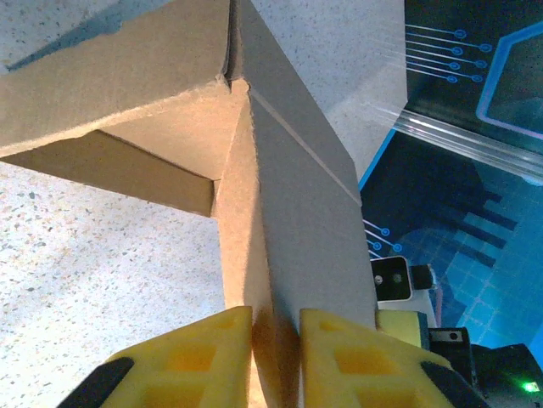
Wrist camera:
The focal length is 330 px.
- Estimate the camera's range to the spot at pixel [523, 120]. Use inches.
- approx. 22.8 inches
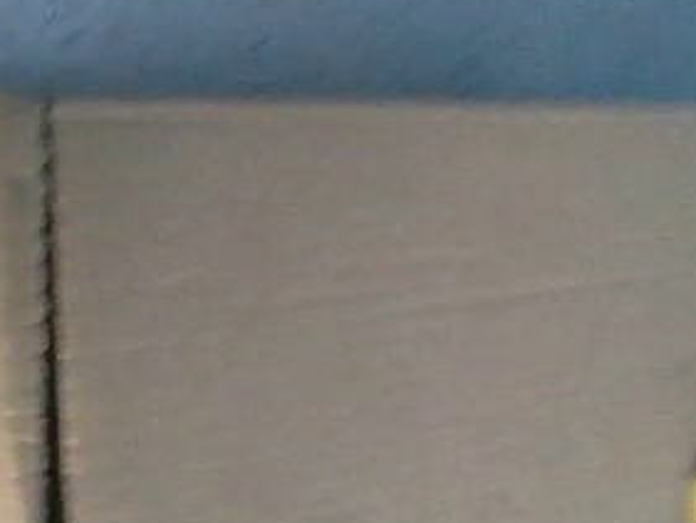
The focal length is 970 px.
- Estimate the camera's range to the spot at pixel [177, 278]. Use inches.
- approx. 5.5 inches
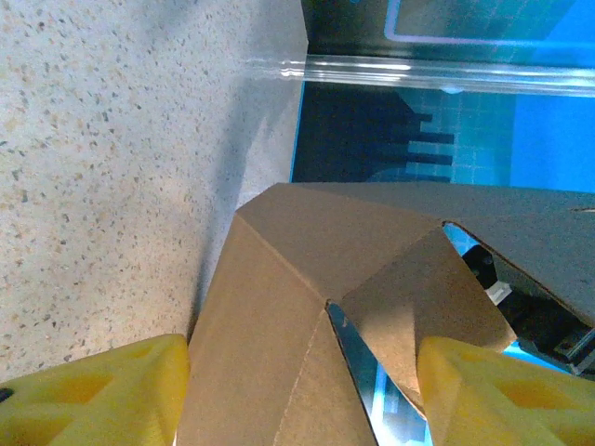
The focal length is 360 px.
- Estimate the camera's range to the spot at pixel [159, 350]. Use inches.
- approx. 3.1 inches
